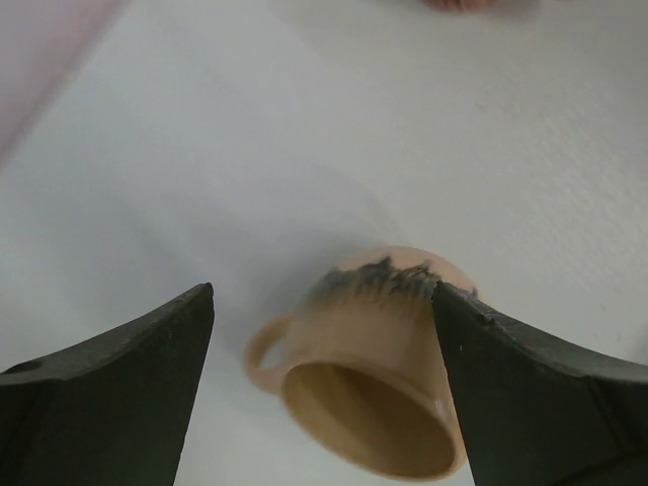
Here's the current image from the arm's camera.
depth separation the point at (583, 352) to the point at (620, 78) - 13.5cm.
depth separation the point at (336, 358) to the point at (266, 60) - 9.1cm.
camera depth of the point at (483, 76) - 22.7cm.
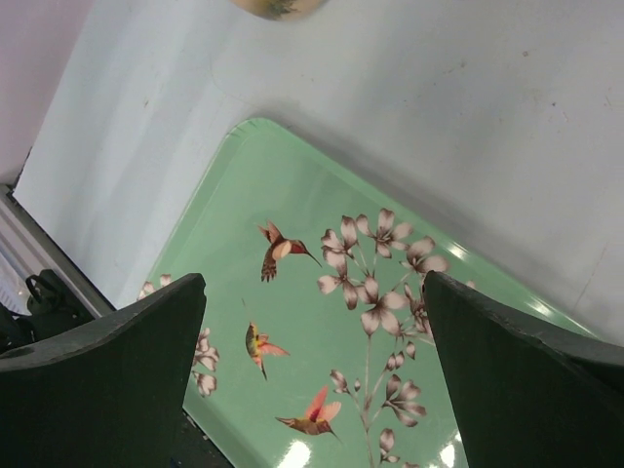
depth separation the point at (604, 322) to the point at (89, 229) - 22.8cm.
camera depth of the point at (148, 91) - 46.3cm.
